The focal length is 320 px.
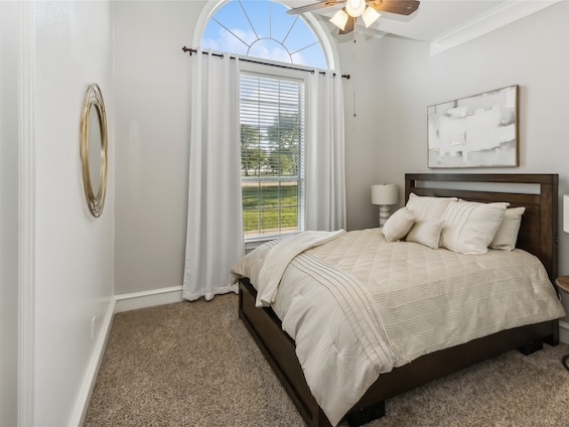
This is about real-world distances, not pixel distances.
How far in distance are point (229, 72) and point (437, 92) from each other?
7.19 ft

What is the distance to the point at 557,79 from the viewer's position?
7.54 feet

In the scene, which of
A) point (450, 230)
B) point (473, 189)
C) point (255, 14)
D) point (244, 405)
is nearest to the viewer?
point (244, 405)

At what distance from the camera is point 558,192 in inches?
90.5

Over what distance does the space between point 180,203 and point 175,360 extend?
61.5 inches

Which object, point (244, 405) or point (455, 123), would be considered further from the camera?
point (455, 123)

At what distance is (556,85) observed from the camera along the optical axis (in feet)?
7.57

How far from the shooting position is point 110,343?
2.46 m

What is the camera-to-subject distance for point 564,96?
89.0 inches

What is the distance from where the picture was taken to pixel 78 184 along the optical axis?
1.70m

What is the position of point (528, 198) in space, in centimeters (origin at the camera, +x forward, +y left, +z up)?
(243, -193, 12)

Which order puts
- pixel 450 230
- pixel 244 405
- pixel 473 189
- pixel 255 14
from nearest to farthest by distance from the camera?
1. pixel 244 405
2. pixel 450 230
3. pixel 473 189
4. pixel 255 14

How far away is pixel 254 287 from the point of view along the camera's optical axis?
248 centimetres

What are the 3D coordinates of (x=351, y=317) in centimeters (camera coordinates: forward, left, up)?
(148, -32, -49)

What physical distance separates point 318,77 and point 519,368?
326 cm

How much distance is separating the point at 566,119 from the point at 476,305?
5.29ft

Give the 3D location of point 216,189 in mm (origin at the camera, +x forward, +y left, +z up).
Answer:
(3276, 691, 241)

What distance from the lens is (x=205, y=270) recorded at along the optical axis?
3308mm

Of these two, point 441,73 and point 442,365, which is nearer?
point 442,365

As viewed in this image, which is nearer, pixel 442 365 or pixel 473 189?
pixel 442 365

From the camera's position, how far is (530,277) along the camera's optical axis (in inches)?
82.8

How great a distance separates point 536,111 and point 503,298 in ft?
5.16

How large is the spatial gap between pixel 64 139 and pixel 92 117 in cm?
65
